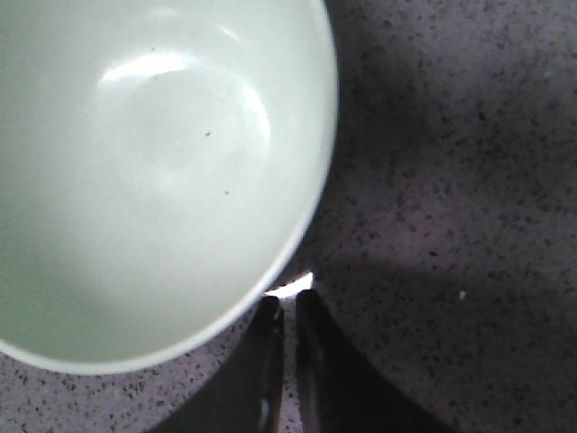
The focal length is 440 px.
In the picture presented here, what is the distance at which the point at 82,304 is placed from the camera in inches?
5.27

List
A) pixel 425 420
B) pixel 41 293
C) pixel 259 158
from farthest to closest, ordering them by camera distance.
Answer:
pixel 259 158 > pixel 41 293 > pixel 425 420

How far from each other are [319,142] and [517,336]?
0.306ft

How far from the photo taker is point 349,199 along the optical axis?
152 millimetres

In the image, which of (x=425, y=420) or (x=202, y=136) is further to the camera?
(x=202, y=136)

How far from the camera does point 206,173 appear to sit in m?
0.159

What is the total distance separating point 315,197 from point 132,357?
58mm

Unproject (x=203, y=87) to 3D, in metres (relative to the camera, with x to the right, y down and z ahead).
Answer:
(-0.029, -0.042, 0.160)

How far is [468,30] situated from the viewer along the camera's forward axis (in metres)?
0.146

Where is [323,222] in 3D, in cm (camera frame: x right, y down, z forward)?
(1.3, 0.6, 15.4)

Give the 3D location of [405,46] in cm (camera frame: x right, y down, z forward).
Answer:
(4.0, -5.4, 15.0)

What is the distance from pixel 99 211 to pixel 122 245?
0.052 ft

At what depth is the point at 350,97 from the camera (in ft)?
0.504

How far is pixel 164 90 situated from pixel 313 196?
0.092 m

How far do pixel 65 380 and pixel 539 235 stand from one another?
178mm

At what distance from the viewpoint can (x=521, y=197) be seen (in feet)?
0.459

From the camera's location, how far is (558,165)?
0.138 metres

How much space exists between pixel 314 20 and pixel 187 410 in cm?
8.2

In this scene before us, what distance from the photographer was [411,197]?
0.147 meters

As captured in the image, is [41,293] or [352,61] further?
[352,61]

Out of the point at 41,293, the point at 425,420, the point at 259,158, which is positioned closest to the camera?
the point at 425,420

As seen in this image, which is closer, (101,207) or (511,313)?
(511,313)

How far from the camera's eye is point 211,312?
11.2 centimetres
